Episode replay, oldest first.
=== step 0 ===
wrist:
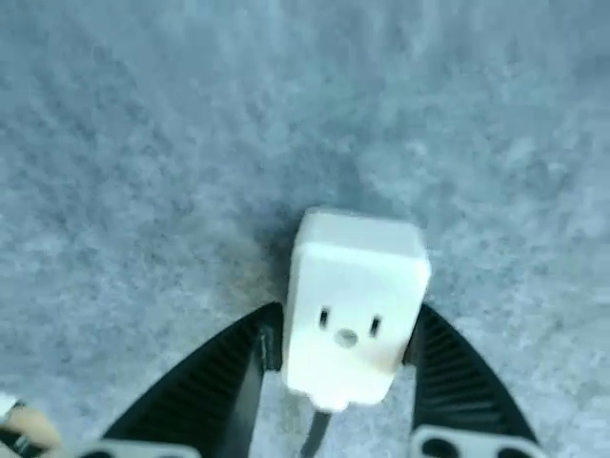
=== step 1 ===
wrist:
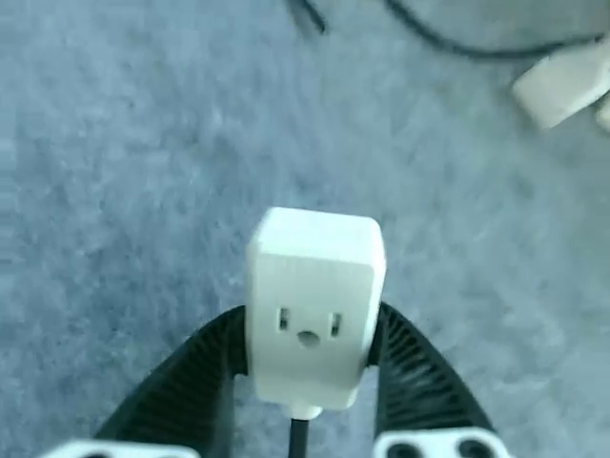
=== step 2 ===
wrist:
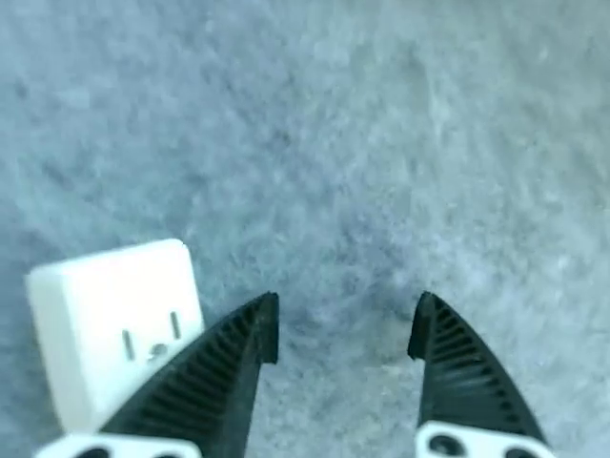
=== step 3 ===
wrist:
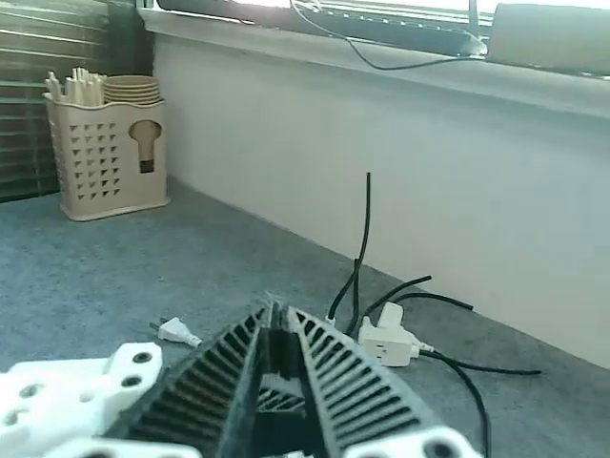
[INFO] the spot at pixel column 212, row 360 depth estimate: 10 centimetres
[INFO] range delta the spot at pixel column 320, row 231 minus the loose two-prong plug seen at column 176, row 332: 24 centimetres
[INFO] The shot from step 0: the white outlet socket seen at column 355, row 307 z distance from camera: 11 centimetres
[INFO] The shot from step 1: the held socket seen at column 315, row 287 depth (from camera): 10 centimetres
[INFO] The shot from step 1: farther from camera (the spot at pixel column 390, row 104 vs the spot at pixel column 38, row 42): the spot at pixel column 390, row 104
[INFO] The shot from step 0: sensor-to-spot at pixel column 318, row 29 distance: 9 centimetres
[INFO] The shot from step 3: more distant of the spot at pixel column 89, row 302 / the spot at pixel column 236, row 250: the spot at pixel column 236, row 250
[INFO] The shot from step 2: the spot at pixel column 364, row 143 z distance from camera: 13 centimetres
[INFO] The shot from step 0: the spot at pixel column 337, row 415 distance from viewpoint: 16 centimetres
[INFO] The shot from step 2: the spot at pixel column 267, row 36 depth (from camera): 13 centimetres
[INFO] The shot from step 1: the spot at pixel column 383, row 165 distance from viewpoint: 18 centimetres
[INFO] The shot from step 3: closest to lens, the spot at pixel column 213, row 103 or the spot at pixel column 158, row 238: the spot at pixel column 158, row 238
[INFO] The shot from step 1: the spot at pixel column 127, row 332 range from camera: 14 centimetres
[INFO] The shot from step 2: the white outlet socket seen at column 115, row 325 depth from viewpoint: 10 centimetres
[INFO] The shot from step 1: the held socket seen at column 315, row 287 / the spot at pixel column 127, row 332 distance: 7 centimetres
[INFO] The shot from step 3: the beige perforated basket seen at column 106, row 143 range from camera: 58 centimetres
